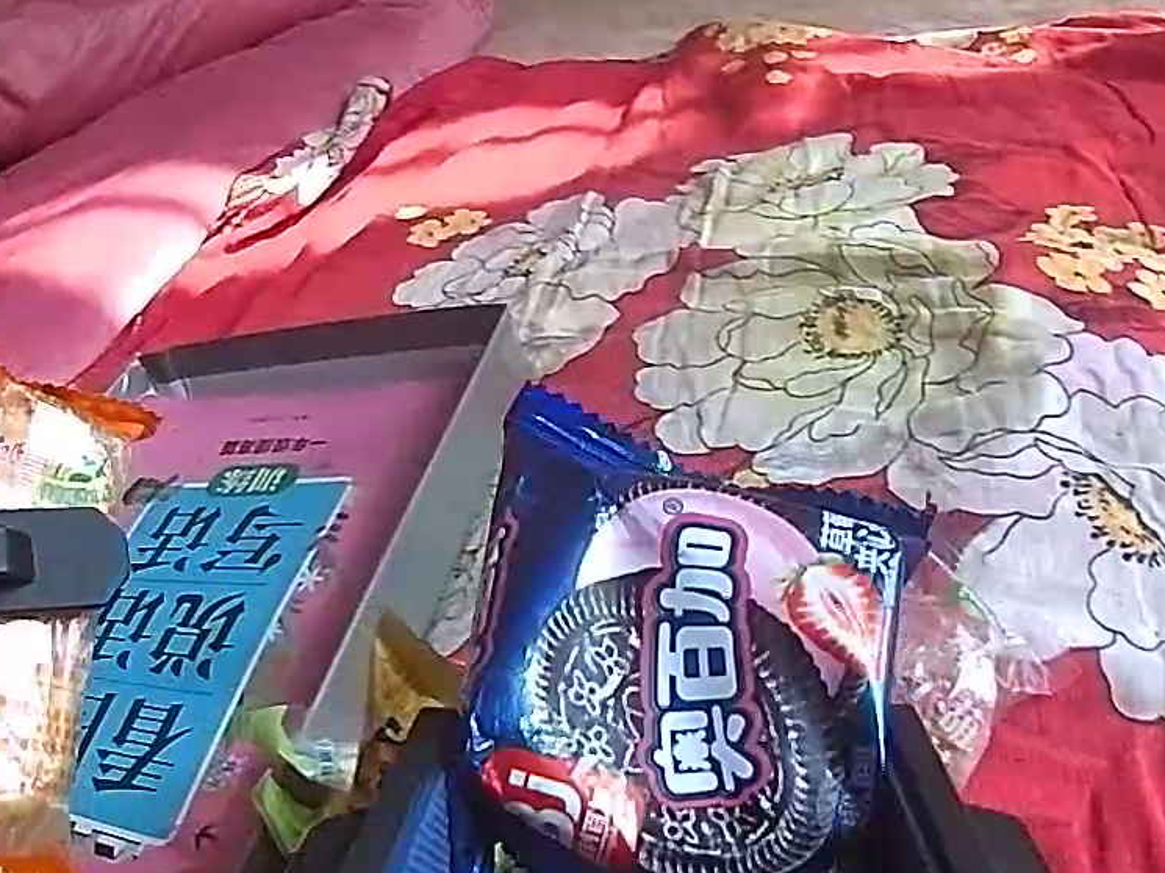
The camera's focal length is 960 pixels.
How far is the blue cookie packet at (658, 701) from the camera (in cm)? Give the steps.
Physical size ≈ 4.9 cm
Endpoints: (470, 673), (885, 735)
Size in the image = √((885 − 470)² + (735 − 673)²) = 420 px
Depth = focal length × physical size ÷ size in the image = 960 × 4.9 ÷ 420 = 11.2 cm
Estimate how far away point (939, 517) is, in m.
0.270
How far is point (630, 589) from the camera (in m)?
0.114
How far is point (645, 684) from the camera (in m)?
0.109
